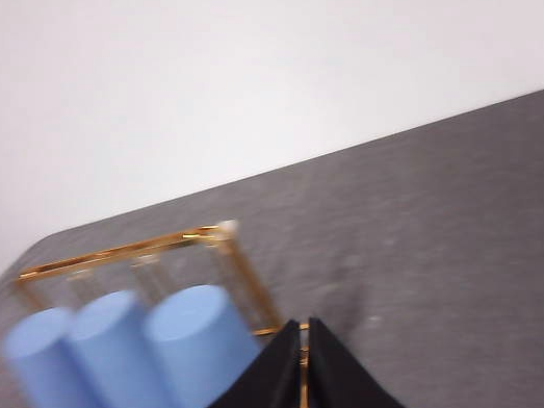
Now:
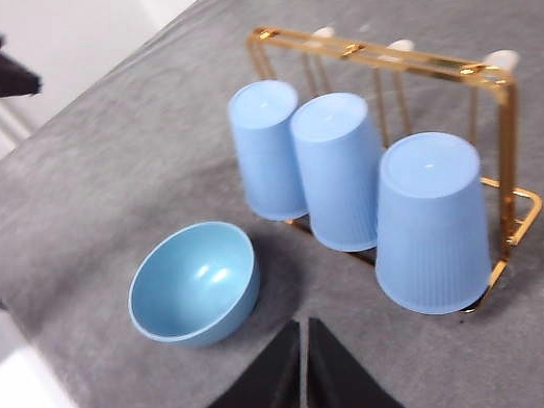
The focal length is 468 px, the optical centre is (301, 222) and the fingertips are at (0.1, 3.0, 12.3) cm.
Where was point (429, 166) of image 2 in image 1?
[190, 311]
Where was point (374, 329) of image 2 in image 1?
out of view
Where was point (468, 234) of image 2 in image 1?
[242, 356]
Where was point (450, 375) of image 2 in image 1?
out of view
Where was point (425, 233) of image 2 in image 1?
[210, 366]
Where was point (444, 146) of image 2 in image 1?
[197, 293]
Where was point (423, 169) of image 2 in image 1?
[186, 314]
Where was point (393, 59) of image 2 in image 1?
[144, 249]
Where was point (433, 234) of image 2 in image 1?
[215, 365]
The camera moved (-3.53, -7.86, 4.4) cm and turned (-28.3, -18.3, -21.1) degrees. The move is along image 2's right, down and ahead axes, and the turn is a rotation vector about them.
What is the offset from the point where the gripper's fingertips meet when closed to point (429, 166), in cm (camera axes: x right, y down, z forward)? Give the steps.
Same point in image 1: (190, 311)
Lens distortion: small
Without the rotation = (190, 311) rotated by (28.3, 18.3, 21.1) degrees = (359, 59)
Shift in y = 59 − 166 = -107 px
Pixels from centre = 59 − 222 = -163 px
Depth = (focal length × move down − pixels from centre × move ahead) ÷ shift = (468 × (-7.86) − (-163) × 4.4) ÷ (-107) = (-3678.48 − (-717.2)) ÷ (-107) = -2961.28 ÷ (-107) = 27.7 cm
Right of the camera = (x − centre x) × depth ÷ focal length = (429 − 301) × 27.7 ÷ 468 = 7.6 cm
Down from the camera = (y − centre y) × depth ÷ focal length = (166 − 222) × 27.7 ÷ 468 = -3.3 cm
Offset = (right, down, depth) − fingertips = (7.6, -3.3, 27.7) − (0.1, 3.0, 12.3) = (7.5, -6.3, 15.4) cm
Between the fingers? no
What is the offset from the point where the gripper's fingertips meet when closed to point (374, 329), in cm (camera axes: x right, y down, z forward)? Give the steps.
Same point in image 1: out of view, so can't triangulate
Depth ≈ 38.0 cm
Right of the camera = (x − centre x) × depth ÷ focal length = (374 − 301) × 38.0 ÷ 468 = 5.9 cm
Down from the camera = (y − centre y) × depth ÷ focal length = (329 − 222) × 38.0 ÷ 468 = 8.7 cm
Offset = (right, down, depth) − fingertips = (5.9, 8.7, 38.0) − (0.1, 3.0, 12.3) = (5.8, 5.7, 25.7) cm
Between the fingers? no
